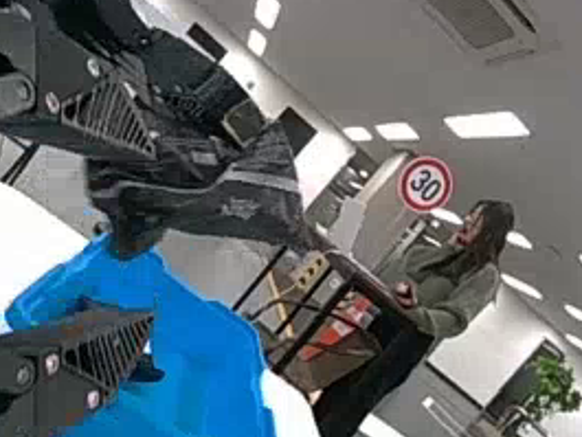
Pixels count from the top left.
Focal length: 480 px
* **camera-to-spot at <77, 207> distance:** 11.3 ft
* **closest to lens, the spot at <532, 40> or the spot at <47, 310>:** the spot at <47, 310>
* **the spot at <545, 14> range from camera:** 8.7 ft
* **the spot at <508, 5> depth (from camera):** 9.1 ft
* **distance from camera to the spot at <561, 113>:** 10.8 ft
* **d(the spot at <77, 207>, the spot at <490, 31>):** 10.1 ft
